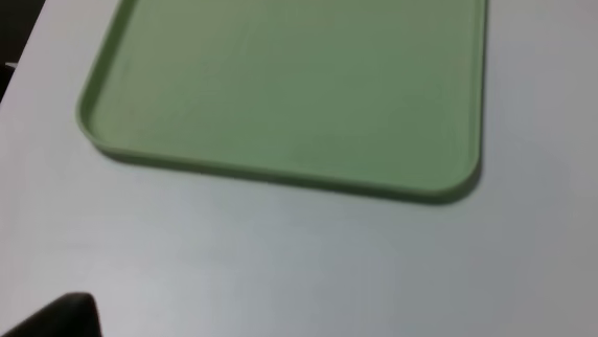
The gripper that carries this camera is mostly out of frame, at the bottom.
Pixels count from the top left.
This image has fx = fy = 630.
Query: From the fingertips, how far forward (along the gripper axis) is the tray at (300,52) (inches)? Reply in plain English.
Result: Estimated 13.9 in.
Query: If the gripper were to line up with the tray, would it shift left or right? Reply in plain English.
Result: The tray? left.
